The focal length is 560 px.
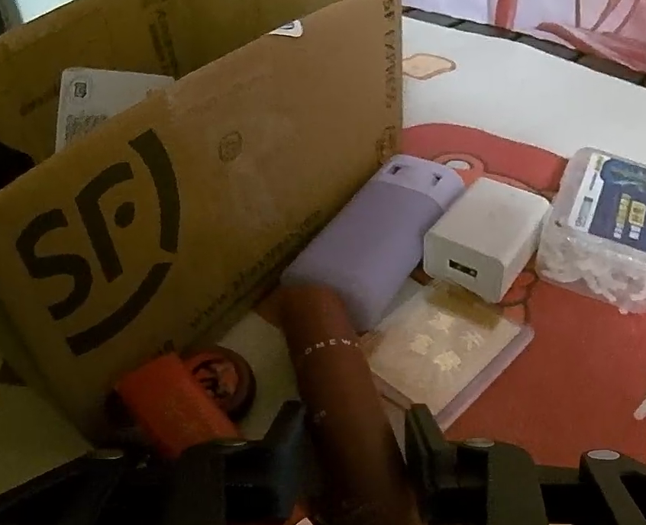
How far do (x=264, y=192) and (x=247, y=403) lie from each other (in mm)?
73

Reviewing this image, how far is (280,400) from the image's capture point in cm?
18.9

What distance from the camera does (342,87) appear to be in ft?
0.717

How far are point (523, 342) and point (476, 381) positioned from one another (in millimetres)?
27

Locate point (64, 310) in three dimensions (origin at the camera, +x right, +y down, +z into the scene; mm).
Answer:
(-68, 12, 140)

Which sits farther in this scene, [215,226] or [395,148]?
[395,148]

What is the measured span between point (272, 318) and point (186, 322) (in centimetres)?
4.0

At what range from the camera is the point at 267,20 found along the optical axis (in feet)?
0.911

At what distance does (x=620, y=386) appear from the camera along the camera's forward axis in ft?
0.586

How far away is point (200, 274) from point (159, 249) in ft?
0.078

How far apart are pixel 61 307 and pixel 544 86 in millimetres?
341

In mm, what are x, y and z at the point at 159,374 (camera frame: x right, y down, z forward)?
(-51, 34, 168)

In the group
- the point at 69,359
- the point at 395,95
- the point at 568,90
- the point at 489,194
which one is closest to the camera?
the point at 69,359

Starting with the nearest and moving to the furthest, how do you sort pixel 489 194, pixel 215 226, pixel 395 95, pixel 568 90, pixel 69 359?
pixel 69 359 < pixel 215 226 < pixel 489 194 < pixel 395 95 < pixel 568 90

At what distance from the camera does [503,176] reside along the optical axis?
280 mm

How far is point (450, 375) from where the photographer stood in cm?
19.0

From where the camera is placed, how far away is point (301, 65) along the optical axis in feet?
0.630

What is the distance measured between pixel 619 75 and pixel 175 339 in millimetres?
391

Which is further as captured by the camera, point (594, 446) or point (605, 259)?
point (605, 259)

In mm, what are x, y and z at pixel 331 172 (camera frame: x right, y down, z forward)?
(3, -37, 234)

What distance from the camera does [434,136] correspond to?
0.316 m

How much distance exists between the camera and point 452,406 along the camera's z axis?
0.181 meters

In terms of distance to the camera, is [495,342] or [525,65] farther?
[525,65]
